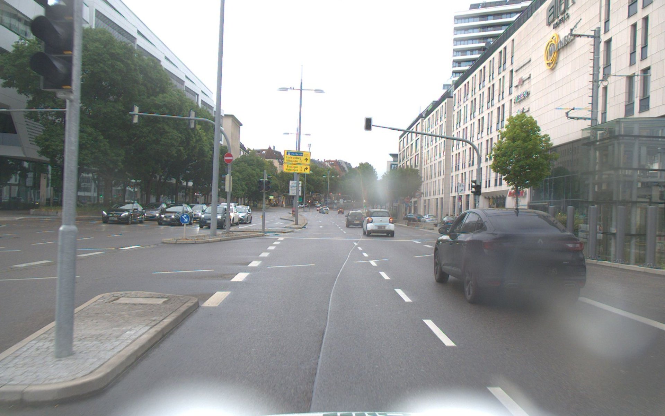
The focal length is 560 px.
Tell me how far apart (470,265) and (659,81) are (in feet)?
105

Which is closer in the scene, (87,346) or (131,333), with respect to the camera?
(87,346)

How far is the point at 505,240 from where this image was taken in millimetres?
8372

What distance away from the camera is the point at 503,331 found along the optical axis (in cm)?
760

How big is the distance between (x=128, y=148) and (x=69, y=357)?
191 ft

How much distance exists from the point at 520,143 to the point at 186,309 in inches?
1206

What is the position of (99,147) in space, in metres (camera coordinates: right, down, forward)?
(-19.87, -4.56, 46.60)

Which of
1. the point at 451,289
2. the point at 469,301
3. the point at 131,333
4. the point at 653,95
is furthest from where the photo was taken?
the point at 653,95

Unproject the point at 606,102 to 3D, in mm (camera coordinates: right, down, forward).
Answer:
(19861, -7167, 41312)

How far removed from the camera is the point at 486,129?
238 ft

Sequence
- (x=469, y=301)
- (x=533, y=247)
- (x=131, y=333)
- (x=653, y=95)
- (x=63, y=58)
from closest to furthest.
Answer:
(x=63, y=58) → (x=131, y=333) → (x=533, y=247) → (x=469, y=301) → (x=653, y=95)

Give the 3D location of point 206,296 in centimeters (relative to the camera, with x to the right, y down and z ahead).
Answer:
(-237, 157, 1005)

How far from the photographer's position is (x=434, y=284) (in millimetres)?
11755

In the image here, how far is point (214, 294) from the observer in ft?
33.1

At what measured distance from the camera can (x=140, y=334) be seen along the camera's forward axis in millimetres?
6415

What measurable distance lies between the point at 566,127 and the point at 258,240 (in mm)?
33011

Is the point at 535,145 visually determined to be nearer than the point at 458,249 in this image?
No

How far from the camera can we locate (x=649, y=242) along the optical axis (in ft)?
51.4

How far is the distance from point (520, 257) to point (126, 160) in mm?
55951

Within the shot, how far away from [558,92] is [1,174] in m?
60.3

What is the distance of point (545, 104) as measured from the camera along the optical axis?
5253cm

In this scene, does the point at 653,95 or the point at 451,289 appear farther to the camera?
the point at 653,95

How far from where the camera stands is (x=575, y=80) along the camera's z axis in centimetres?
4599
